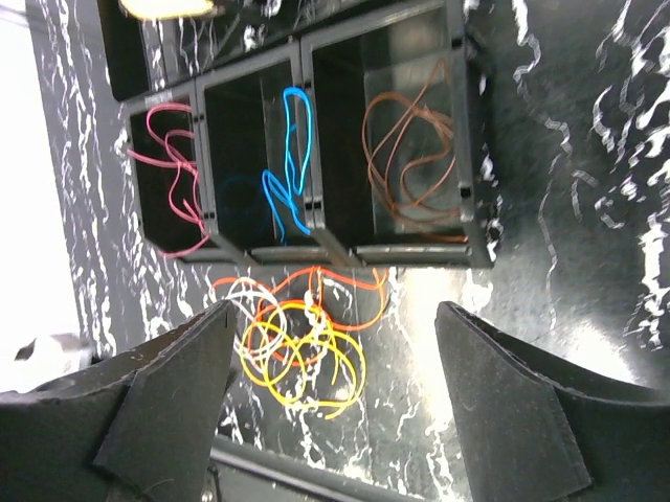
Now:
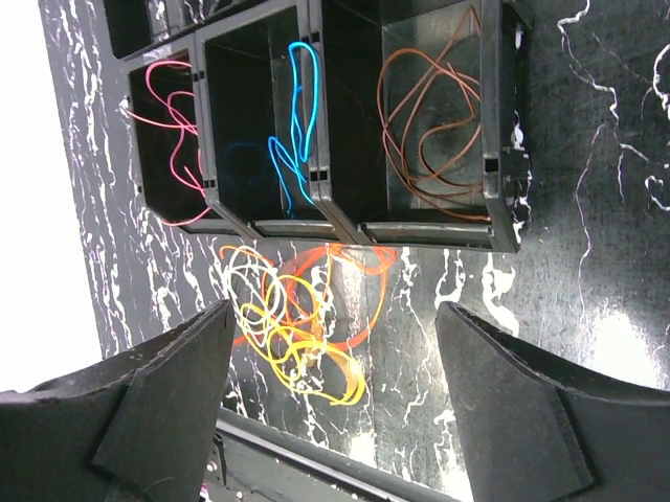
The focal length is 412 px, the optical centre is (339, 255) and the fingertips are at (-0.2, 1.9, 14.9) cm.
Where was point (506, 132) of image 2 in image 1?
[476, 163]
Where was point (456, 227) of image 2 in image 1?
[438, 247]
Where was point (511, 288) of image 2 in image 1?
[489, 301]
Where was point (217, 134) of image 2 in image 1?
[215, 170]
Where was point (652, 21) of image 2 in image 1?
[590, 72]
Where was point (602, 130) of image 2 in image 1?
[557, 161]
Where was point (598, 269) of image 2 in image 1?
[563, 281]
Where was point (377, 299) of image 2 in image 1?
[368, 318]
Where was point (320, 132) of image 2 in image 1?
[314, 166]
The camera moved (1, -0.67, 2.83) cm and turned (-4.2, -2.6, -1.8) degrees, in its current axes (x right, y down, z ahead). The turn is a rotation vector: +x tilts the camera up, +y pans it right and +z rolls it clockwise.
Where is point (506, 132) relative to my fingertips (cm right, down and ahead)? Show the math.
Match in image 1: (476, 163)
Lens distortion: small
Without the rotation = (476, 163) rotated by (4.2, 2.6, 1.8) degrees = (503, 134)
Disparity in x = 503 − 506 = -3 px, too small to triangulate
Depth ≈ 22.5 cm
Right of the camera = (x − centre x) × depth ÷ focal length = (506 − 339) × 22.5 ÷ 412 = 9.1 cm
Down from the camera = (y − centre y) × depth ÷ focal length = (132 − 255) × 22.5 ÷ 412 = -6.7 cm
Offset = (right, down, depth) − fingertips = (9.1, -6.7, 22.5) − (-0.2, 1.9, 14.9) = (9.3, -8.6, 7.6) cm
Between the fingers? no
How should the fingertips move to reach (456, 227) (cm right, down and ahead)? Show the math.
Match in image 1: (438, 247)
Lens distortion: small
Without the rotation = (438, 247) rotated by (4.2, 2.6, 1.8) degrees = (459, 220)
Disparity in y = 220 − 227 = -7 px, too small to triangulate
Depth ≈ 26.6 cm
Right of the camera = (x − centre x) × depth ÷ focal length = (456 − 339) × 26.6 ÷ 412 = 7.6 cm
Down from the camera = (y − centre y) × depth ÷ focal length = (227 − 255) × 26.6 ÷ 412 = -1.8 cm
Offset = (right, down, depth) − fingertips = (7.6, -1.8, 26.6) − (-0.2, 1.9, 14.9) = (7.8, -3.7, 11.7) cm
Between the fingers? no
